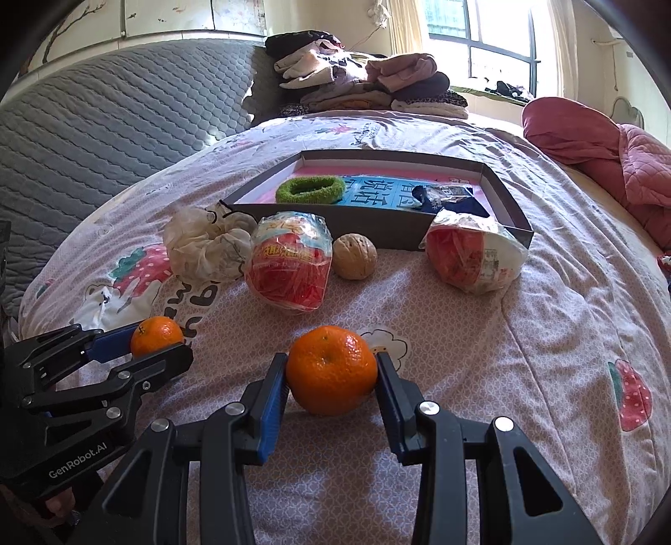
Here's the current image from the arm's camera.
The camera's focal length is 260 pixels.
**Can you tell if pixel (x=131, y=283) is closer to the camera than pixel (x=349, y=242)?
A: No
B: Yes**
A

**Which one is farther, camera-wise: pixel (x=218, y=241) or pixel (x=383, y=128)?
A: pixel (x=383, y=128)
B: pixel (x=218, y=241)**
A

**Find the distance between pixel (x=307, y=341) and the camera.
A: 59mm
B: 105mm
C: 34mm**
B

